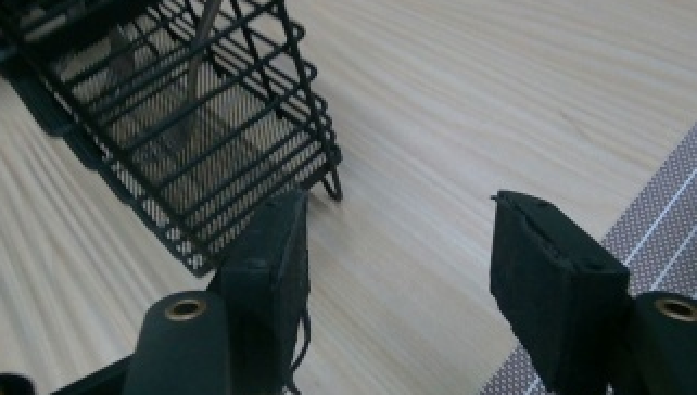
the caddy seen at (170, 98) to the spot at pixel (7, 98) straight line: 4.9 in
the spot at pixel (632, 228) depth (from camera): 7.7 in
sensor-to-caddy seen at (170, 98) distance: 11.6 in
